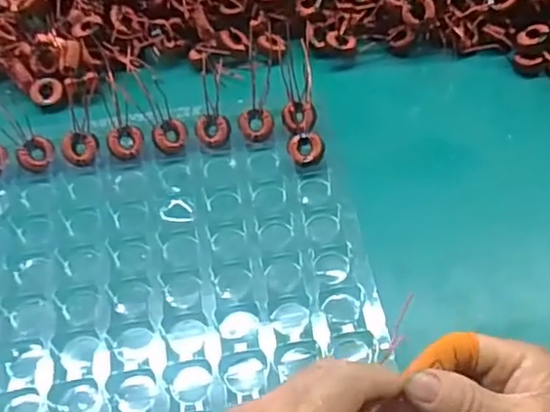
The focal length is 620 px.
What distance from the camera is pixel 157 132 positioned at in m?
0.496

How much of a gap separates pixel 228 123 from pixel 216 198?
0.067m

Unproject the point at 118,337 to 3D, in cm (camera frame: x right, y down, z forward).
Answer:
(-10.1, 8.6, 40.5)

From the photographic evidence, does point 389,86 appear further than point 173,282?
Yes

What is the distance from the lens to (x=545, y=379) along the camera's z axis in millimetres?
282

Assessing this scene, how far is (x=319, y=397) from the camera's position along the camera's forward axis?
0.817ft

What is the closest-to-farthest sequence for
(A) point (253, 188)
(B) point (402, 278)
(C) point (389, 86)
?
1. (B) point (402, 278)
2. (A) point (253, 188)
3. (C) point (389, 86)

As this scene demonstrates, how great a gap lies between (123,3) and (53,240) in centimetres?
21.3

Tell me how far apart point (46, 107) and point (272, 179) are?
20.5cm

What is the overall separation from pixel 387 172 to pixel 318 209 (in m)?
0.065

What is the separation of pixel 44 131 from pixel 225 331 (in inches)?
9.51

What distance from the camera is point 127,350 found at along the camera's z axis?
397mm

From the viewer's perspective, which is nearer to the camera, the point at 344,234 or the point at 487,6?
the point at 344,234

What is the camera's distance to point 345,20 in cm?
55.2

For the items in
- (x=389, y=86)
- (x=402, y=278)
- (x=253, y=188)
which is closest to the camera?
(x=402, y=278)

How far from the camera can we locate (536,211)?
0.445 metres

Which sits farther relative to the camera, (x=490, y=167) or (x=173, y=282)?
(x=490, y=167)

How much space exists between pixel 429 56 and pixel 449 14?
0.039m

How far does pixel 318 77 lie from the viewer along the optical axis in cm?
53.6

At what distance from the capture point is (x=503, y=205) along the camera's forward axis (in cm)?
45.4

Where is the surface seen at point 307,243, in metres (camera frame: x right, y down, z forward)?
(0.024, 0.027, 0.438)

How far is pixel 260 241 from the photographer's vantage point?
1.450 ft

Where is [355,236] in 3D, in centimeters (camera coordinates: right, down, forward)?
(5.6, 2.2, 42.9)
